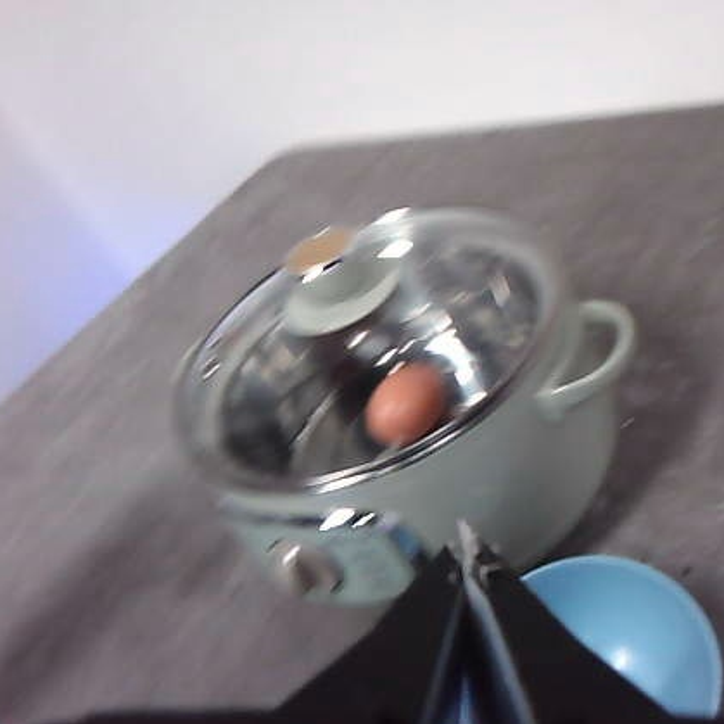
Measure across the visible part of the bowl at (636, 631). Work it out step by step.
Real size ≈ 9.4 cm
Opposite edges: (563, 560), (722, 687)
Size in pixels = √((722 - 563)² + (687 - 560)²) = 203 px
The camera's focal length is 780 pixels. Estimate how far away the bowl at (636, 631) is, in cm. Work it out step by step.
Depth = focal length · real size / size in pixels = 780 · 9.4 / 203 = 36.1 cm
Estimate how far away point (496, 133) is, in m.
0.903
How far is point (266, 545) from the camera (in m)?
0.409
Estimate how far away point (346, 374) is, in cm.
53.5
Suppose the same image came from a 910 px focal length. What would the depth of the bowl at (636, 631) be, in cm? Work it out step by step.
Depth = focal length · real size / size in pixels = 910 · 9.4 / 203 = 42.1 cm
